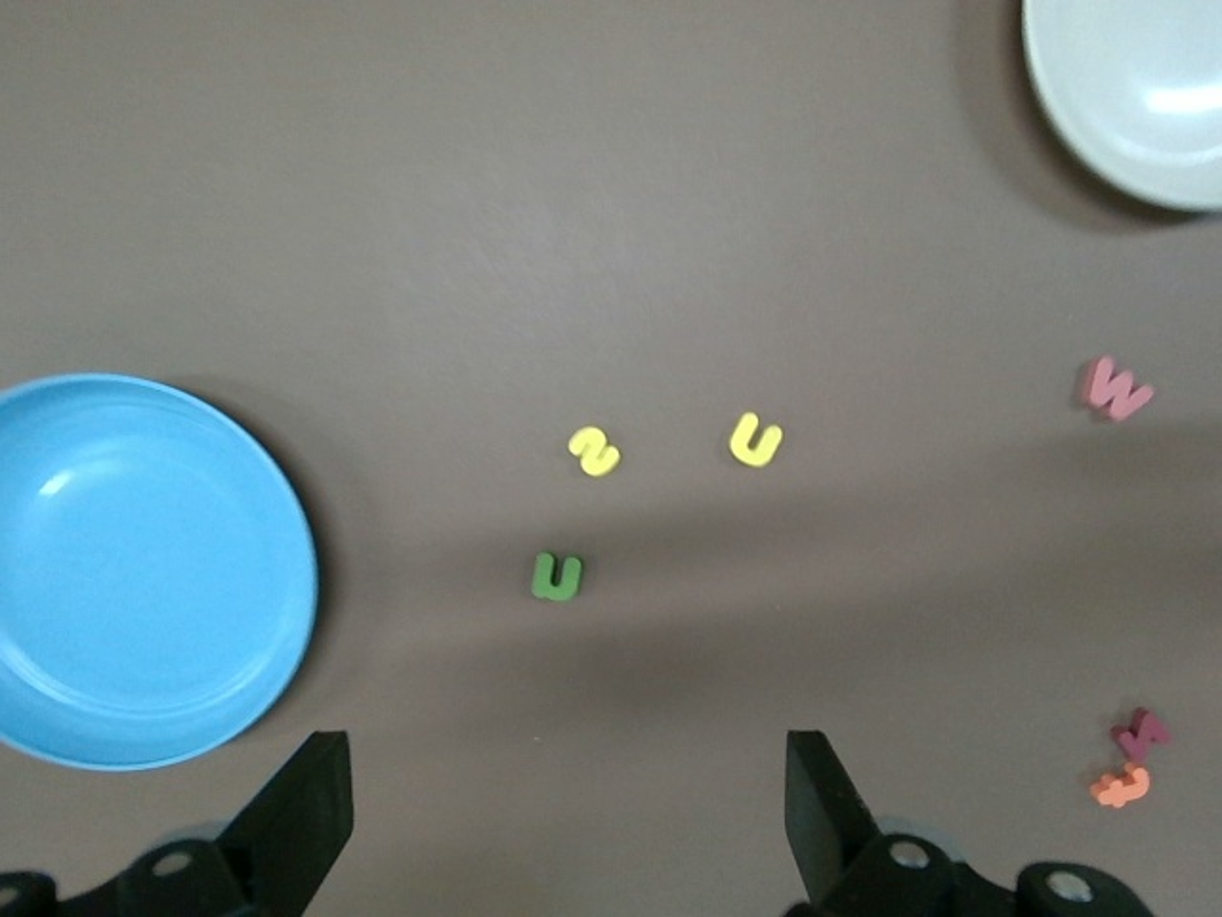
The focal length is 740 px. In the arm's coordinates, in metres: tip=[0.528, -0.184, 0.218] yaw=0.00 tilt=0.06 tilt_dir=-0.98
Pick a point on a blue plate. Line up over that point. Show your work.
Blue plate: at (159, 572)
Going straight down, the gripper lands at: (582, 525)
Gap right in the picture ≈ -0.218 m
Gap up in the picture ≈ -0.016 m
Picture right, in the arm's axes = (cos(yaw), sin(yaw)) = (cos(0.00), sin(0.00)) = (1.000, 0.000)
Picture up, in the arm's axes = (-sin(yaw), cos(yaw)) = (0.000, 1.000)
Move = gap right · picture right + gap up · picture up = -0.218 · (1.000, 0.000) + (-0.016) · (0.000, 1.000) = (-0.218, -0.016) m
New position = tip + move = (0.528, -0.184) + (-0.218, -0.016) = (0.310, -0.200) m
Length of the move = √((-0.218)² + (-0.016)²) = 0.219 m
Lined up to begin with (within 0.02 m)? 0.219 ≥ 0.02, so no
